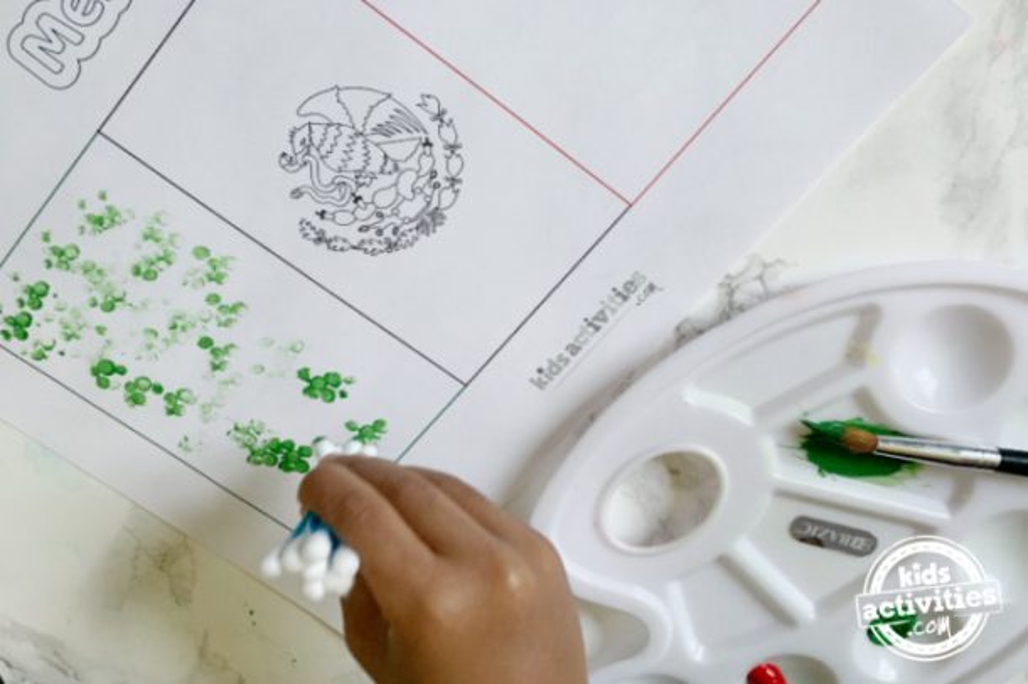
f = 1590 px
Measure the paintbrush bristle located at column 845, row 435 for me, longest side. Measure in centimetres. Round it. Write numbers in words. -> Two centimetres.
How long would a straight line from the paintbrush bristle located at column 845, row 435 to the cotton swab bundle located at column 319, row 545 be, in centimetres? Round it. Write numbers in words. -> Fifteen centimetres.
